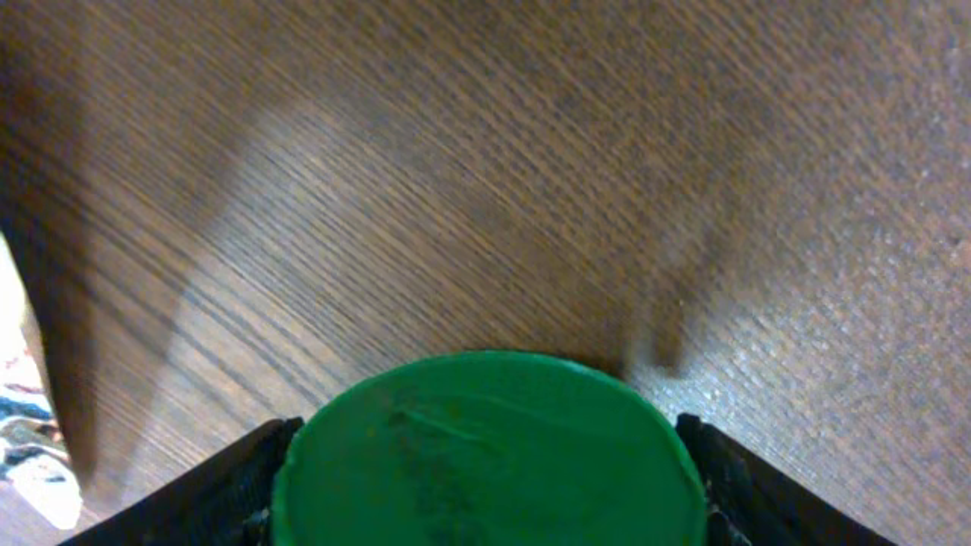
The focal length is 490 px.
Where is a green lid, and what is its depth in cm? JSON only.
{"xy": [483, 448], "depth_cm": 8.2}
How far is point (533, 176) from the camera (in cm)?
9.9
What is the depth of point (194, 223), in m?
0.113
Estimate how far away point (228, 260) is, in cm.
11.5
